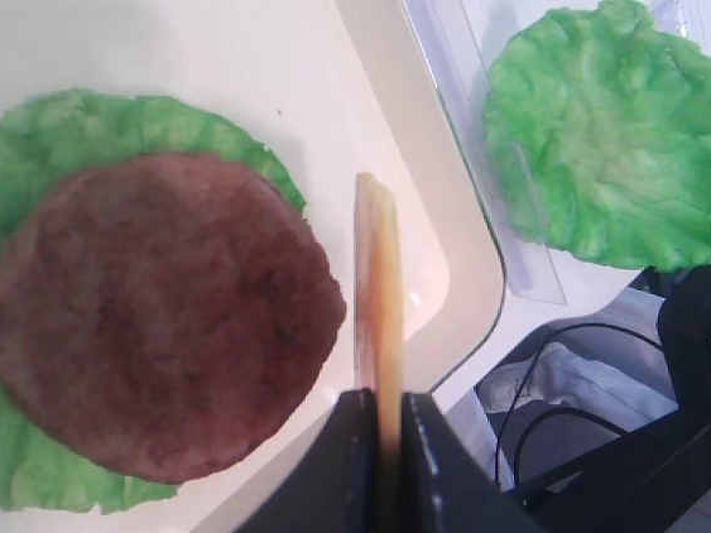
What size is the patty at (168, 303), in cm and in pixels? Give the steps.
Actual size ≈ 8.3 cm
Edge pixels: (55, 437), (270, 184)
Size in the image = √((270 - 55)² + (437 - 184)²) = 332 px
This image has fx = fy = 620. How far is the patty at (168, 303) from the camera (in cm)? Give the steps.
Distance = focal length × actual size / size in the image = 620 × 8.3 / 332 = 15.5 cm
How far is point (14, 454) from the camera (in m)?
0.167
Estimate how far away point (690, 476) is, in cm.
41.9
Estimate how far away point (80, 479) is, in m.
0.179
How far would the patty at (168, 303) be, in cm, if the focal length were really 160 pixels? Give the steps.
Distance = focal length × actual size / size in the image = 160 × 8.3 / 332 = 4.0 cm
